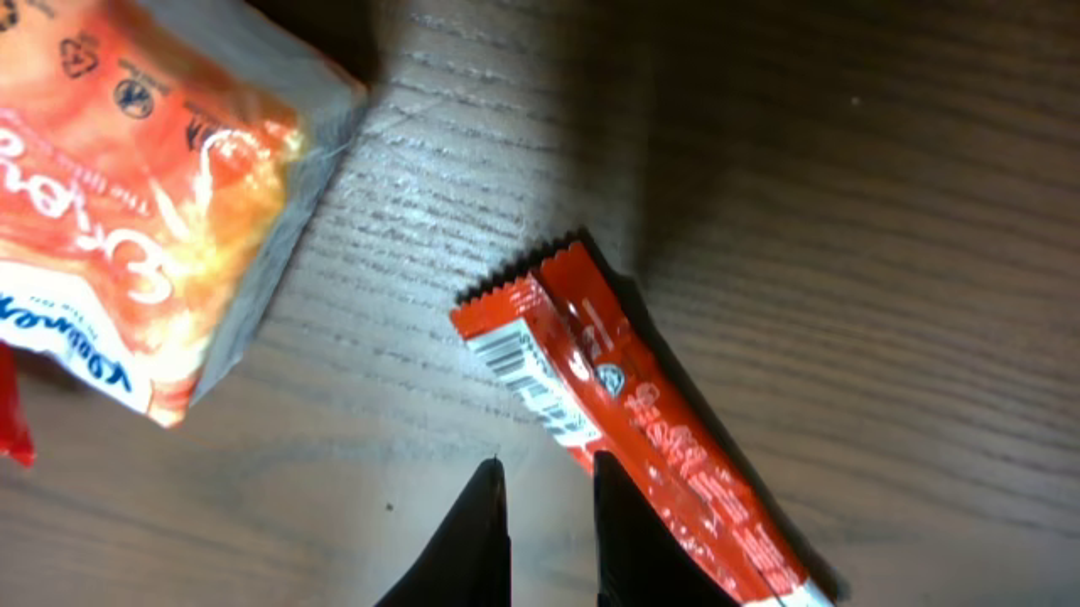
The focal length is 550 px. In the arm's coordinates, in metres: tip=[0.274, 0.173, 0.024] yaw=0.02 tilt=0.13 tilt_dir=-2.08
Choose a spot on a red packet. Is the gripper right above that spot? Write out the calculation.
Red packet: at (545, 327)
Where the gripper would land: (544, 389)
Error right in the image ≈ -0.001 m
Error up in the image ≈ 0.016 m
Image right, in the arm's axes = (cos(yaw), sin(yaw)) = (cos(0.02), sin(0.02)) = (1.000, 0.020)
Image up, in the arm's axes = (-sin(yaw), cos(yaw)) = (-0.020, 1.000)
Move = error right × image right + error up × image up = -0.001 × (1.000, 0.020) + 0.016 × (-0.020, 1.000) = (-0.001, 0.016) m
Target = tip + move = (0.274, 0.173) + (-0.001, 0.016) = (0.273, 0.189) m
Length of the move = √((-0.001)² + 0.016²) = 0.016 m
Lined up (within 0.02 m)? 0.016 < 0.02, so yes
